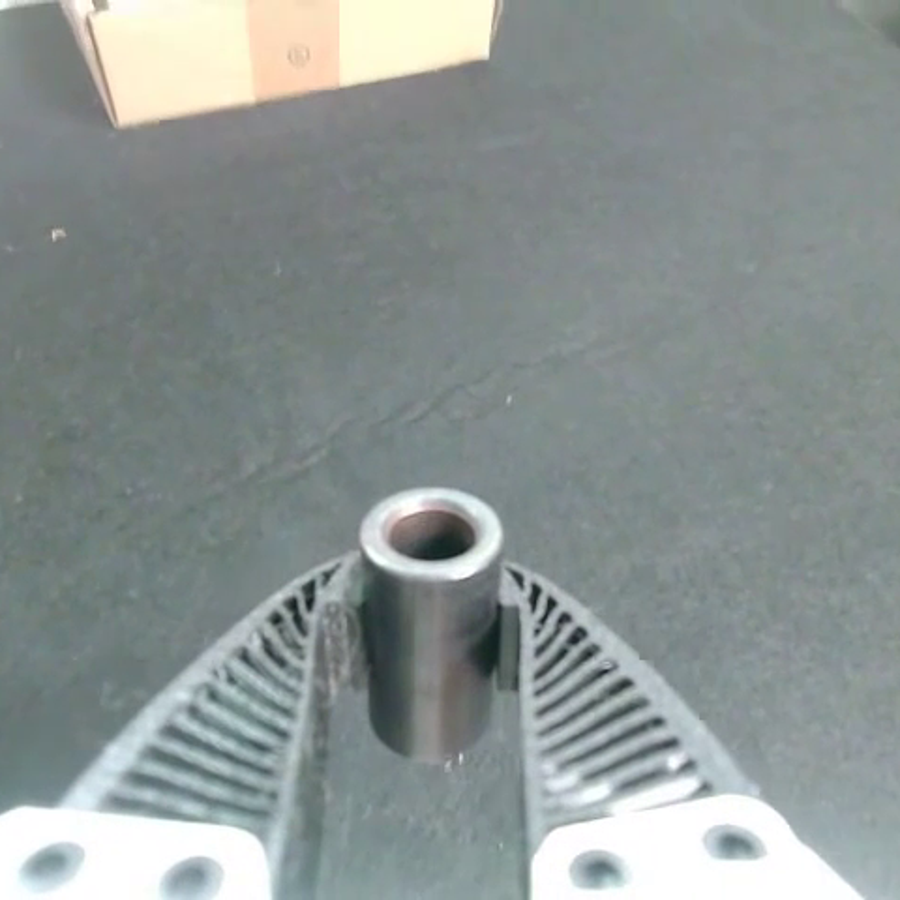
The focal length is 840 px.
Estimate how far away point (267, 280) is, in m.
0.334
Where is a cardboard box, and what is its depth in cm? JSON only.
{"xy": [165, 57], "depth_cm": 35.8}
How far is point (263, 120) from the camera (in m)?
0.388
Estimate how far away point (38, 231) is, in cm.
33.5
